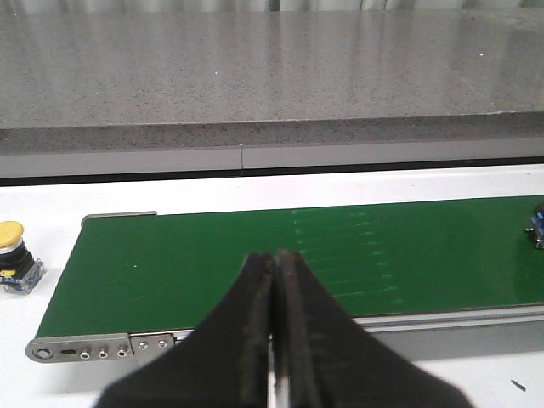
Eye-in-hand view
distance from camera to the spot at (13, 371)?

approx. 384 mm

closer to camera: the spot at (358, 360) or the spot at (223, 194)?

the spot at (358, 360)

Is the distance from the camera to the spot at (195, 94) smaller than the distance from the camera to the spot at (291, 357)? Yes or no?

no

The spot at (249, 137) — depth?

approx. 601 mm

